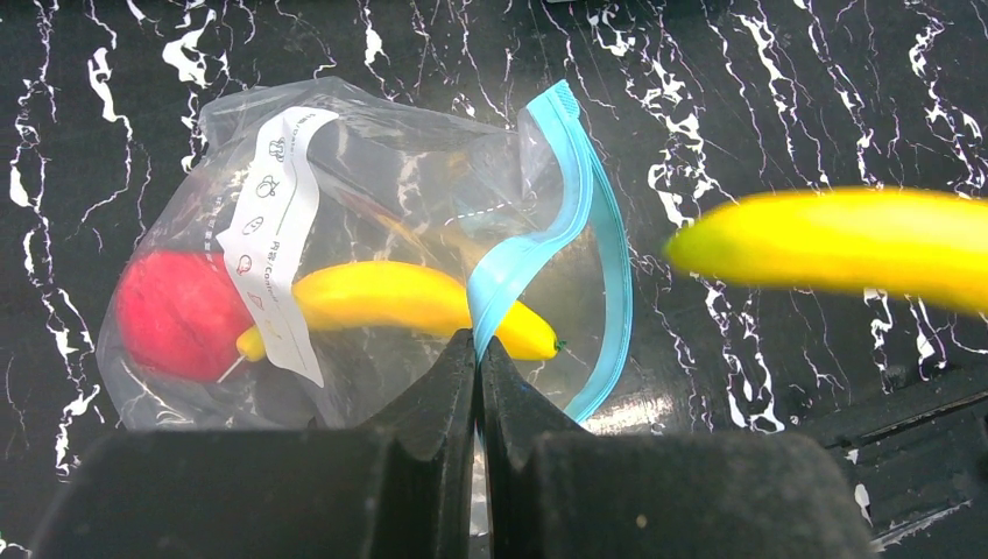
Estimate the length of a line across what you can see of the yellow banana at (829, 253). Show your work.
Real span: about 2.9 cm
Opposite edges: (825, 289), (837, 190)
Span in pixels = sqrt((837 - 825)^2 + (289 - 190)^2) = 100 px
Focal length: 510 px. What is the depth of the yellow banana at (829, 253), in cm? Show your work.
Distance from the camera = focal length * real span / span in pixels = 510 * 2.9 / 100 = 14.8 cm
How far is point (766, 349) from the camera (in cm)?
37.3
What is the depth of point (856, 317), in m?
0.391
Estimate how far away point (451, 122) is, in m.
0.360
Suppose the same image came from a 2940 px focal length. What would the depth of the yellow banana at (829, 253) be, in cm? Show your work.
Distance from the camera = focal length * real span / span in pixels = 2940 * 2.9 / 100 = 85.3 cm
